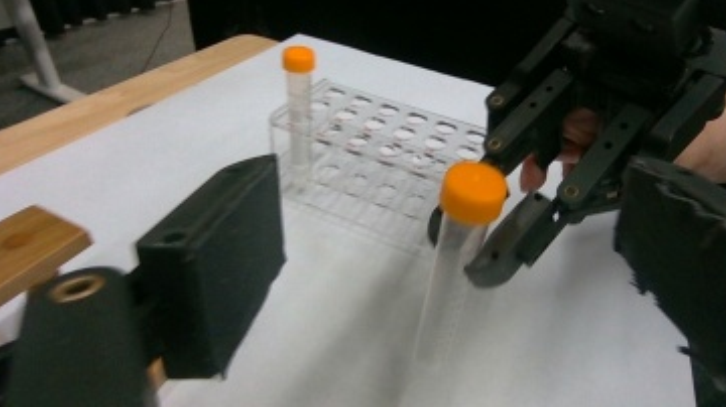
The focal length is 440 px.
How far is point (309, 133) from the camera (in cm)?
31.3
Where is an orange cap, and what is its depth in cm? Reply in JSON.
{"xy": [472, 194], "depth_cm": 14.0}
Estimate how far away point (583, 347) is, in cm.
27.3
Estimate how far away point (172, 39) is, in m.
2.027
